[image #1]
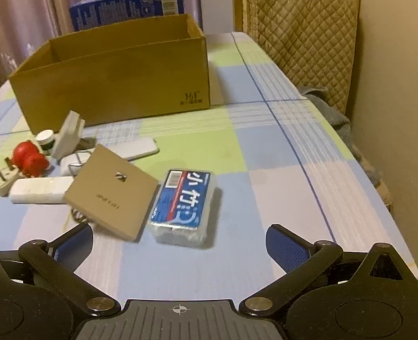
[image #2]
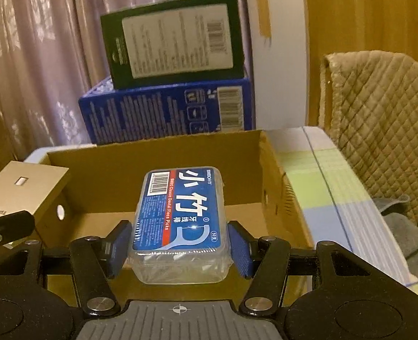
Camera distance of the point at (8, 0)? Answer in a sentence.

In camera coordinates, the point at (8, 0) has a depth of 101 cm.

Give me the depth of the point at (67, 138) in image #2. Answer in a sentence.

In camera coordinates, the point at (67, 138) in image #2 has a depth of 155 cm.

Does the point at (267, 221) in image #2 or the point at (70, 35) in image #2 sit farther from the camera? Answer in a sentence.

Of the point at (267, 221) in image #2 and the point at (70, 35) in image #2, the more remote from the camera is the point at (70, 35) in image #2.

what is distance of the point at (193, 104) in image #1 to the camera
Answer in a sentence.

The point at (193, 104) in image #1 sits 45 cm from the camera.

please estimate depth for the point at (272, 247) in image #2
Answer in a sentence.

The depth of the point at (272, 247) in image #2 is 9 cm.

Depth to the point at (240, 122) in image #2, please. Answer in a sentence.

The camera is separated from the point at (240, 122) in image #2 by 41 cm.

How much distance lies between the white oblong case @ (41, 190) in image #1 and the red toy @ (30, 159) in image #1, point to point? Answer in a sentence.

The distance of the white oblong case @ (41, 190) in image #1 from the red toy @ (30, 159) in image #1 is about 6 cm.

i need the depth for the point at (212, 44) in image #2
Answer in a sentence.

Looking through the camera, the point at (212, 44) in image #2 is about 35 cm away.

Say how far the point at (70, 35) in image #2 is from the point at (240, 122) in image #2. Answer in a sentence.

The point at (240, 122) in image #2 lies at a distance from the point at (70, 35) in image #2 of about 131 cm.

